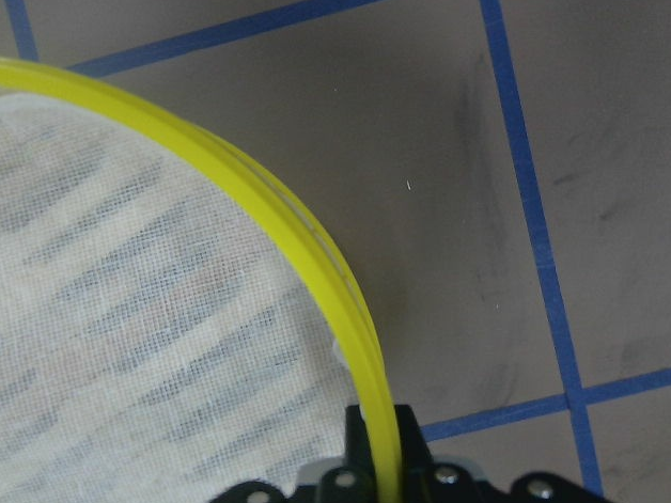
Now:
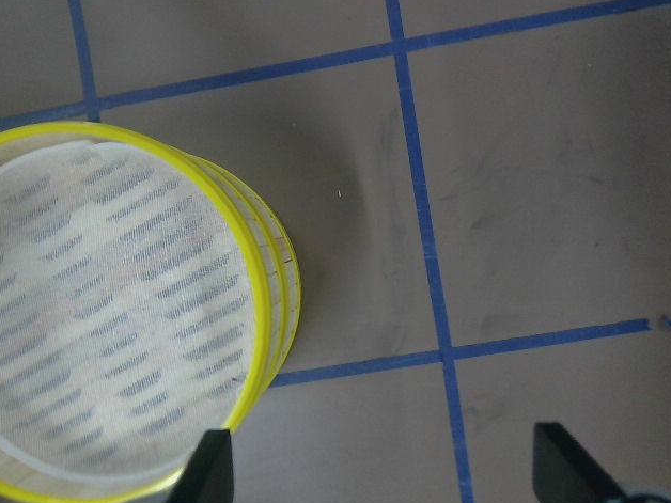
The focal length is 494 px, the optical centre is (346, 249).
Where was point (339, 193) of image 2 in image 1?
[408, 186]
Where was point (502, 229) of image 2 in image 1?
[646, 217]
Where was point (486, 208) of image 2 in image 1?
[622, 190]
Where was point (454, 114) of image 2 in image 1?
[568, 56]
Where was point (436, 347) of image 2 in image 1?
[560, 390]
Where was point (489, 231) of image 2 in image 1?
[628, 221]
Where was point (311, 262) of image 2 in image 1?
[375, 286]
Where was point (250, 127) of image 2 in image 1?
[271, 99]
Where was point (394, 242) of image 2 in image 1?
[493, 249]
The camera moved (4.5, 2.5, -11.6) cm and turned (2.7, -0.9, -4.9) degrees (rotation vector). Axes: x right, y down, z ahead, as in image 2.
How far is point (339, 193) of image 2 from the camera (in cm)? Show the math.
Same point in image 1: (408, 186)
Lens distortion: small
Without the rotation = (408, 186) rotated by (-2.7, 0.9, 4.9) degrees = (420, 215)
Disparity in x = 420 - 339 = 81 px
Pixels from centre = 420 - 346 = 74 px
Depth = (focal length * move right - pixels from centre * move ahead) / disparity = (494 * 4.5 - 74 * (-11.6)) / 81 = (2223 - (-858.4)) / 81 = 3081.4 / 81 = 38.0 cm
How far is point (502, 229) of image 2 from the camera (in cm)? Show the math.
Same point in image 1: (646, 217)
Lens distortion: small
Without the rotation = (646, 217) rotated by (-2.7, 0.9, 4.9) degrees = (657, 266)
Disparity in x = 657 - 502 = 155 px
Pixels from centre = 657 - 346 = 311 px
Depth = (focal length * move right - pixels from centre * move ahead) / disparity = (494 * 4.5 - 311 * (-11.6)) / 155 = (2223 - (-3607.6)) / 155 = 5830.6 / 155 = 37.6 cm
